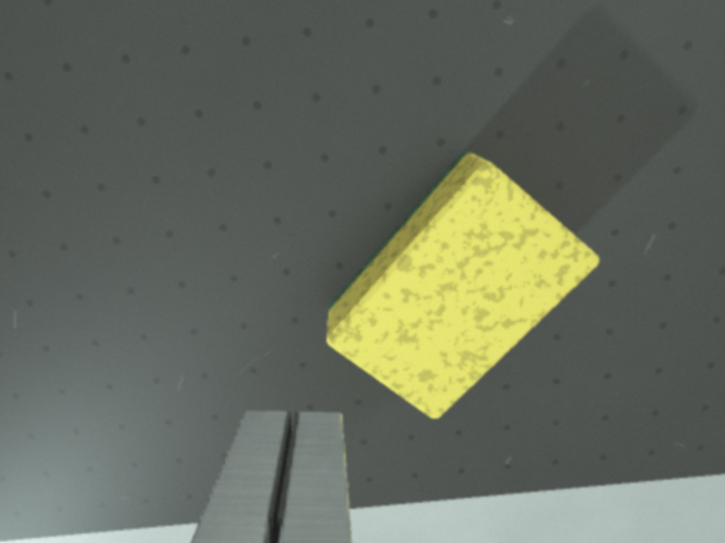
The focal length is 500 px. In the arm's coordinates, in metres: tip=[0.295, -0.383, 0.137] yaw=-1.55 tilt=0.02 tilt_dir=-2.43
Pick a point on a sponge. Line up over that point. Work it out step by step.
Sponge: at (455, 286)
Where the gripper would land: (320, 240)
Gap right in the picture ≈ 0.056 m
Gap up in the picture ≈ -0.008 m
Picture right, in the arm's axes = (cos(yaw), sin(yaw)) = (cos(-1.55), sin(-1.55)) = (0.021, -1.000)
Picture up, in the arm's axes = (-sin(yaw), cos(yaw)) = (1.000, 0.021)
Move = gap right × picture right + gap up × picture up = 0.056 × (0.021, -1.000) + (-0.008) × (1.000, 0.021) = (-0.007, -0.056) m
Goal = tip + move = (0.295, -0.383) + (-0.007, -0.056) = (0.288, -0.439) m
Distance to move = √((-0.007)² + (-0.056)²) = 0.056 m
Lined up to begin with (within 0.02 m)? 0.056 ≥ 0.02, so no
